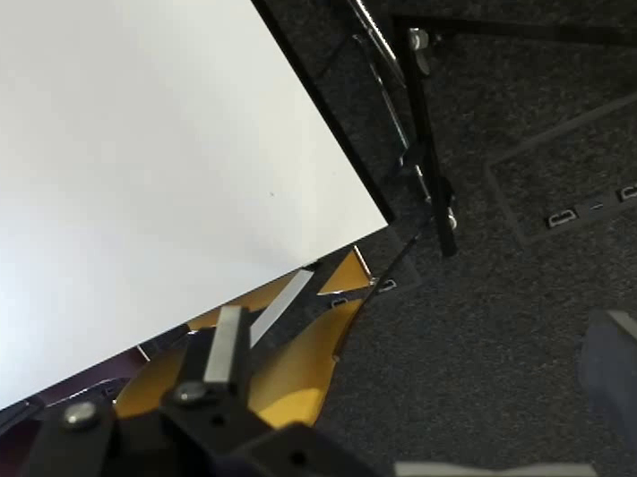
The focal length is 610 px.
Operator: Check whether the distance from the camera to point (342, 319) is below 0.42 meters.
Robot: No.
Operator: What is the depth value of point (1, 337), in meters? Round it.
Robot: 1.02 meters.
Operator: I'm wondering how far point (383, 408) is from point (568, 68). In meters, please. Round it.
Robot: 1.01 meters.
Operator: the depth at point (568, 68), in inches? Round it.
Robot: 48 inches.
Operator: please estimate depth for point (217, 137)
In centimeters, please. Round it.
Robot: 70 centimeters.
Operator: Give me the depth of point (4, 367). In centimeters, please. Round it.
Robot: 106 centimeters.
